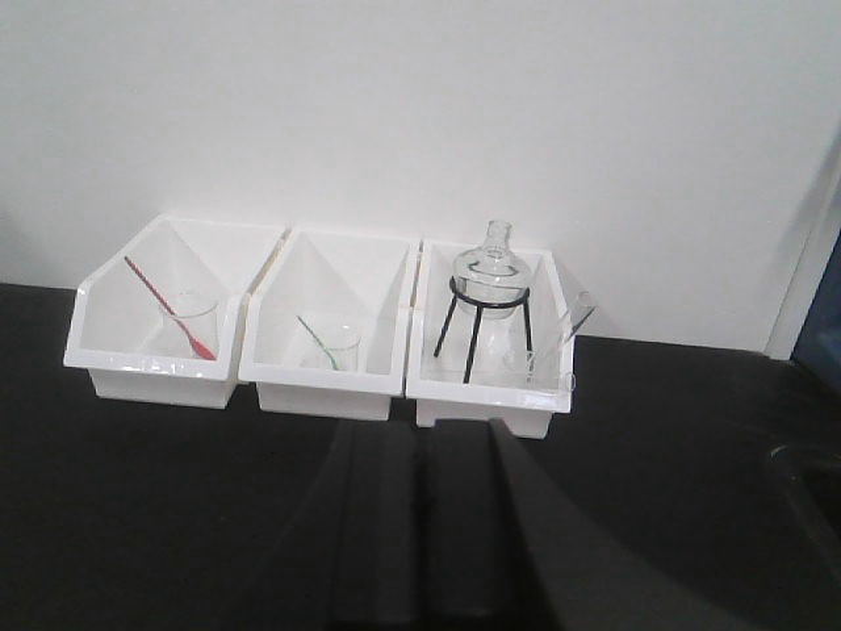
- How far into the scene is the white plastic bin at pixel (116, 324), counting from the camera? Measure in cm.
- That's 64.5 cm.
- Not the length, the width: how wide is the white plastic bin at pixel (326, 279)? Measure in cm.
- Something like 15.0 cm.
